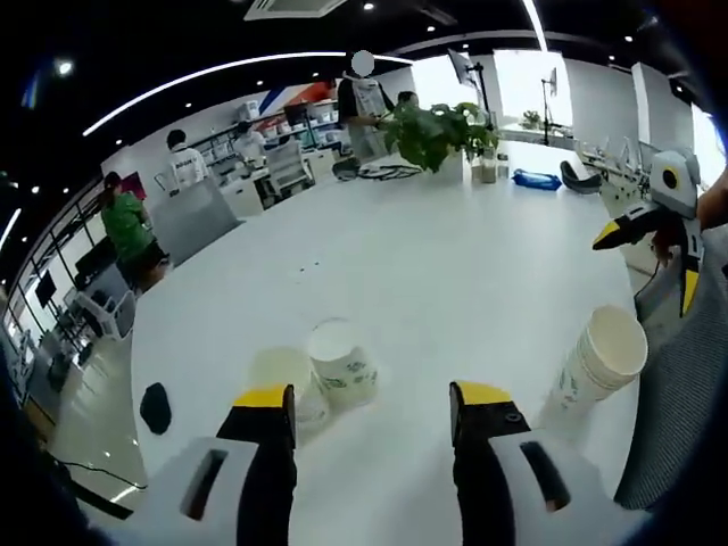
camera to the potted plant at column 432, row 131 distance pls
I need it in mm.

Looks like 603 mm.

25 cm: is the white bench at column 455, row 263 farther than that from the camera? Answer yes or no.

yes

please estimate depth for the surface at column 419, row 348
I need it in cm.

Roughly 27.9 cm.

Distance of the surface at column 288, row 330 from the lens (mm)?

Roughly 348 mm.

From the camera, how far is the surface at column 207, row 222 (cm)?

113.5 cm or so.

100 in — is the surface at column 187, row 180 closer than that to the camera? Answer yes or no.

yes

